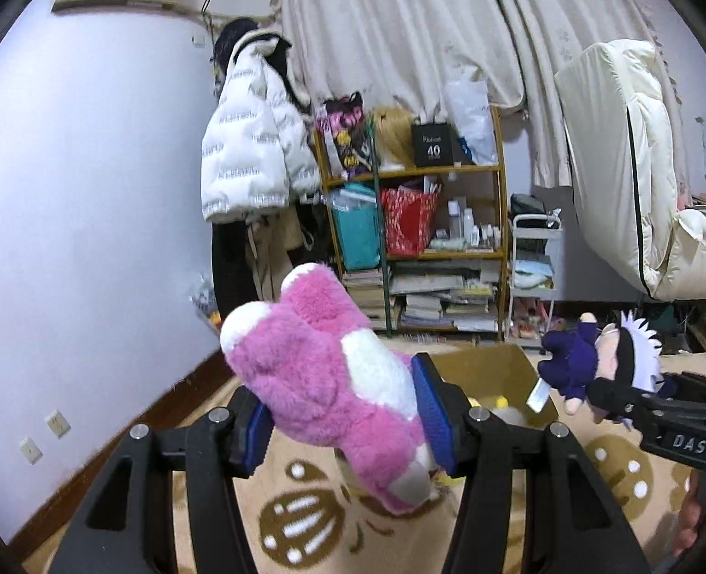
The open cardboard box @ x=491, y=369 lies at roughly 13.7 inches from the camera.
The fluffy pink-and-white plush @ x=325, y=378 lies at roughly 3.3 inches from the camera.
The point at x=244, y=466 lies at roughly 2.4 inches from the camera.
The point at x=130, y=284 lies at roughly 34.0 inches from the camera.
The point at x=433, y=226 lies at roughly 43.3 inches from the camera.
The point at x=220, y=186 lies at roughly 30.0 inches from the camera.
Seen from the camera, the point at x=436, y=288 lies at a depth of 43.4 inches.
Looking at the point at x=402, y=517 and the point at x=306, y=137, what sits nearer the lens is the point at x=402, y=517.
